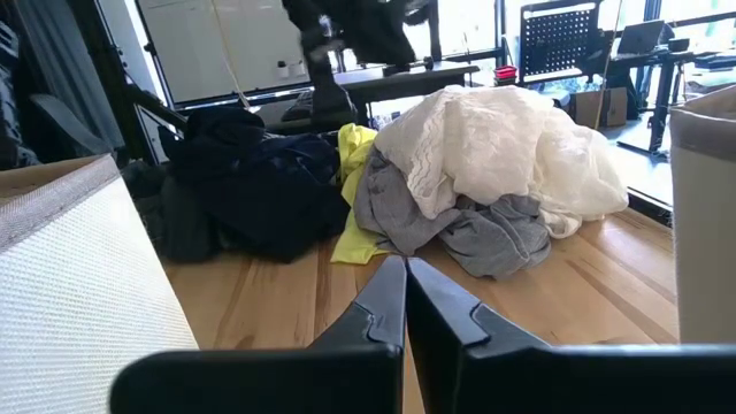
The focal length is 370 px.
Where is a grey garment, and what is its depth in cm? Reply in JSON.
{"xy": [495, 237], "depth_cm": 41.4}
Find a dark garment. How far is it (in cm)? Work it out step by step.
Location: (257, 174)
Edge pixels: (231, 241), (269, 133)
Apparent size = sqrt((269 - 231)**2 + (241 - 133)**2) = 114 px
Real size ~ 16.6 cm
Depth = focal length * real size / apparent size = 370 * 16.6 / 114 = 53.9 cm
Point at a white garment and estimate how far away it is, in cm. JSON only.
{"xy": [484, 144], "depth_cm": 41.5}
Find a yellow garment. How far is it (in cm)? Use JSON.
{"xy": [357, 248], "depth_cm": 47.3}
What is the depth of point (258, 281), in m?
0.44
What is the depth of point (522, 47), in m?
2.37
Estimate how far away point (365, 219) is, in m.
0.50
